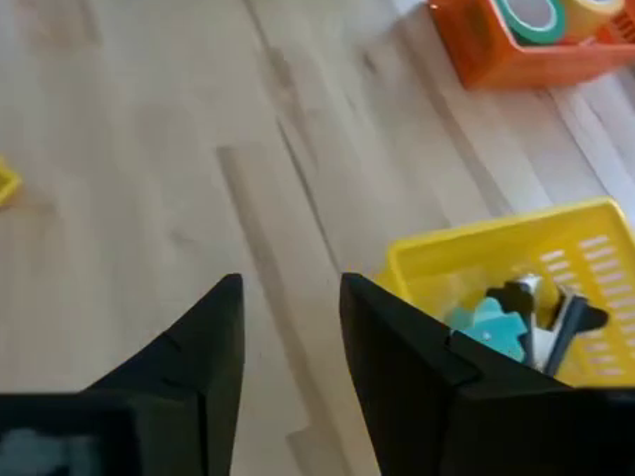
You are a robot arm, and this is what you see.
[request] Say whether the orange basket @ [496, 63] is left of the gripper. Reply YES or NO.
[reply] NO
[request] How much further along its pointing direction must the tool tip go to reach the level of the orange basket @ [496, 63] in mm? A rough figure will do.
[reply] 217 millimeters from the fingertips.
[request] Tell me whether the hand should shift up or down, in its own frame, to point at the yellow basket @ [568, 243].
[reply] The gripper should go down.
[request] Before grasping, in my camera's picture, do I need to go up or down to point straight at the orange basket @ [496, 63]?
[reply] I'd say up.
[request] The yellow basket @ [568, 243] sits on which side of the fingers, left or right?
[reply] Right, as far as I can tell.
